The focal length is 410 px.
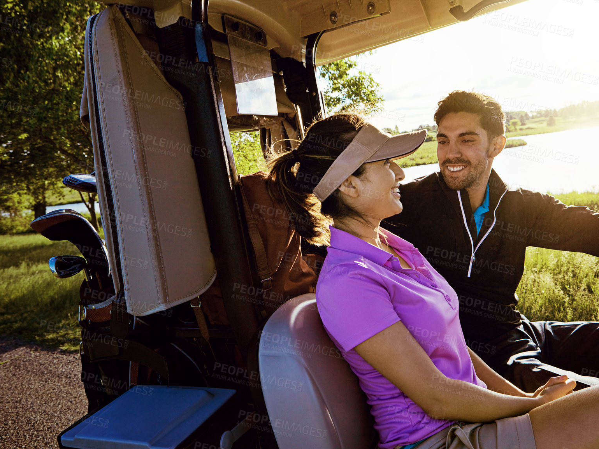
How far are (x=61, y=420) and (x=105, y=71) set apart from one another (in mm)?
2902

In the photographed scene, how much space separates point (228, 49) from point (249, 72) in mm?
156

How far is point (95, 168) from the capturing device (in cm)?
149

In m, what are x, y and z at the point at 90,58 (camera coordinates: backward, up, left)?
(-1.43, 0.58, 0.72)

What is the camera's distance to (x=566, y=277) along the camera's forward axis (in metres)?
4.20

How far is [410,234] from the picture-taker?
244 cm

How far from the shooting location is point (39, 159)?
7738 millimetres

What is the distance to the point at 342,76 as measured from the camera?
6296 millimetres

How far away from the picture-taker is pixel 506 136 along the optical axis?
97.1 inches

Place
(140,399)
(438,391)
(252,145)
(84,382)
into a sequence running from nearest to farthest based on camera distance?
(438,391) < (140,399) < (84,382) < (252,145)

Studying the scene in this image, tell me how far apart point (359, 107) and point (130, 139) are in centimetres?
98

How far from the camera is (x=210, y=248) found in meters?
1.64

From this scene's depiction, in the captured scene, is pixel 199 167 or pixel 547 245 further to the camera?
pixel 547 245

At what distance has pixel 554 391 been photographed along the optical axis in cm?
135

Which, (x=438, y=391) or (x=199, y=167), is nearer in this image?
(x=438, y=391)

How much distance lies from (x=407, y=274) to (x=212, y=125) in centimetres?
92

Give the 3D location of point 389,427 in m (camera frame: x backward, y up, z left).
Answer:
(-1.37, -0.68, -0.30)

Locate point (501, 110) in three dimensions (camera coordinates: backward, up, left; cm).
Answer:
(-244, 68, -120)

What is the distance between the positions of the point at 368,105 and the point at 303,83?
755mm

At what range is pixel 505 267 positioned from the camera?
7.39ft

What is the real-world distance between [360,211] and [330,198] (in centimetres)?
13

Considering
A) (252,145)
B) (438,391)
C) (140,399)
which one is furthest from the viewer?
(252,145)

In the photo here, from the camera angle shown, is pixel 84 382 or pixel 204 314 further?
pixel 84 382
